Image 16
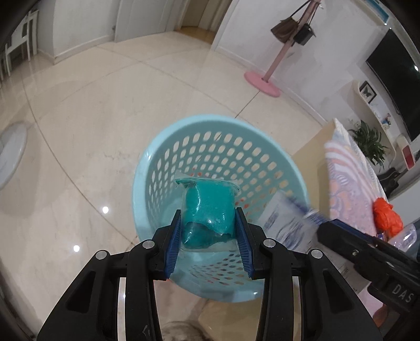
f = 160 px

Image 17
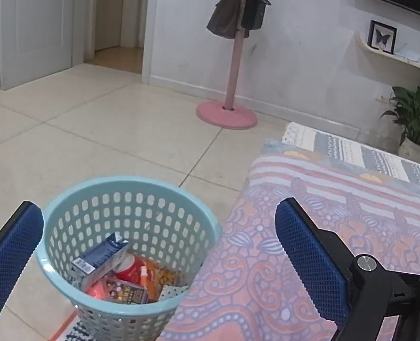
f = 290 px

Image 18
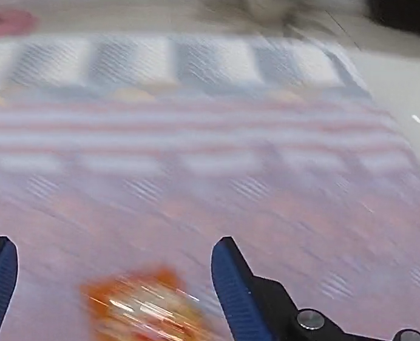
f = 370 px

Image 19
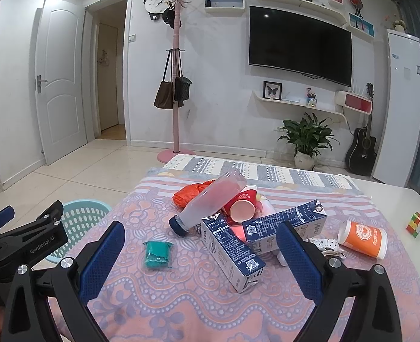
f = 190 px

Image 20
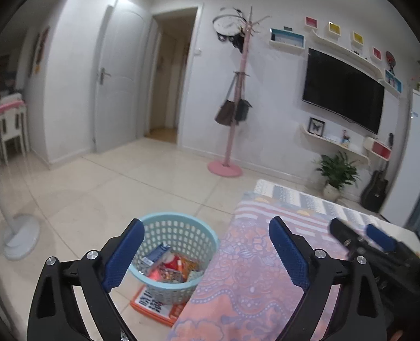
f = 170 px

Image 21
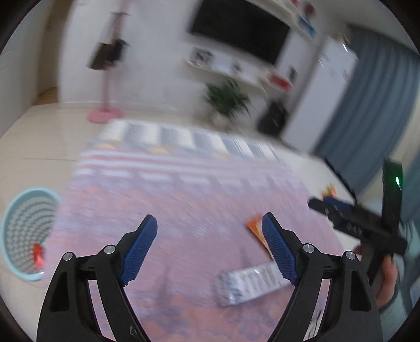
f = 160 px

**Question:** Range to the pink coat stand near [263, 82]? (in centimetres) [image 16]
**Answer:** around 120.8 cm

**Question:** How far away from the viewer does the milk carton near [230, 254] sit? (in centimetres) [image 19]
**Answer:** around 23.3 cm

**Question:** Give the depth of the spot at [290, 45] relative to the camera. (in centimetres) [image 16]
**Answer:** around 87.1 cm

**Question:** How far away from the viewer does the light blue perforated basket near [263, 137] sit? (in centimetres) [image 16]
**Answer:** around 27.3 cm

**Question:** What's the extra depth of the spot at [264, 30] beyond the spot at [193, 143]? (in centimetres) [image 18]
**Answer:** around 110.8 cm

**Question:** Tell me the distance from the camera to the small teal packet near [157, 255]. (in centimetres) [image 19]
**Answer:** around 26.3 cm

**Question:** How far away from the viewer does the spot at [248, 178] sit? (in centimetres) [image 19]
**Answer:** around 57.2 cm

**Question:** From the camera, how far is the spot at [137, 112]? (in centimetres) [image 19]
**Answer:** around 187.4 cm

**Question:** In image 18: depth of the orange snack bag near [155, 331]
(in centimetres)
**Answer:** around 25.0 cm

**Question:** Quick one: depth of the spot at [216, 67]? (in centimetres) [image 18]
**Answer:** around 50.8 cm

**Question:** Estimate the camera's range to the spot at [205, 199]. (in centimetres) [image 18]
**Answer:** around 34.5 cm

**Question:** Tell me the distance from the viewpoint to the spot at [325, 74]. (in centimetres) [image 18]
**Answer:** around 52.3 cm

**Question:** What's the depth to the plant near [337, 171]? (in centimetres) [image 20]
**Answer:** around 128.9 cm

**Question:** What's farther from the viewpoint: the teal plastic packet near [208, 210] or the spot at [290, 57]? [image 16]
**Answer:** the spot at [290, 57]

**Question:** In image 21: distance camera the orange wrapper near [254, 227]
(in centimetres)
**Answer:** around 33.8 cm

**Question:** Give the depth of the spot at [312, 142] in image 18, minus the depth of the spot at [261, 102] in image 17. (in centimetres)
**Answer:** -143.5 cm

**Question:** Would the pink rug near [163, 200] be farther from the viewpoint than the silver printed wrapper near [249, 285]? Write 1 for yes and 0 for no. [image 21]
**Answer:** 1

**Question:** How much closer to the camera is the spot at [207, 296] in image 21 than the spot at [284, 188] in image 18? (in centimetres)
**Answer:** 15.9 cm

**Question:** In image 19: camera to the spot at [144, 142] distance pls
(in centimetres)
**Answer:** around 200.2 cm

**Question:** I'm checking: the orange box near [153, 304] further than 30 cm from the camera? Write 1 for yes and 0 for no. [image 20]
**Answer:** 1

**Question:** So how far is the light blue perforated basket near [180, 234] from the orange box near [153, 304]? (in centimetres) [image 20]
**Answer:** around 29.0 cm

